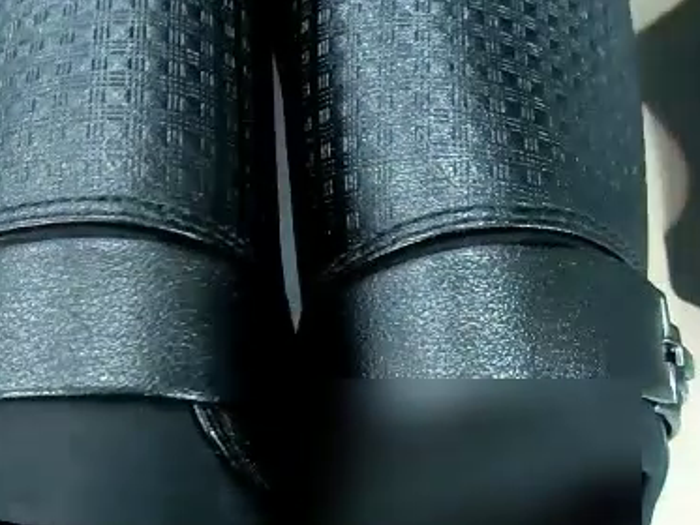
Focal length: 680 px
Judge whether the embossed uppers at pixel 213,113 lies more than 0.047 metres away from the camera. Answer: yes
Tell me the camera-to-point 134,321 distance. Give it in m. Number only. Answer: 0.089
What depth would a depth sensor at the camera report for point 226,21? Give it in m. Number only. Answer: 0.110
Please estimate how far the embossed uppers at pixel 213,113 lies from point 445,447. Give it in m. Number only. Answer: 0.062
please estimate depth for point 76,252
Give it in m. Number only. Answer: 0.090
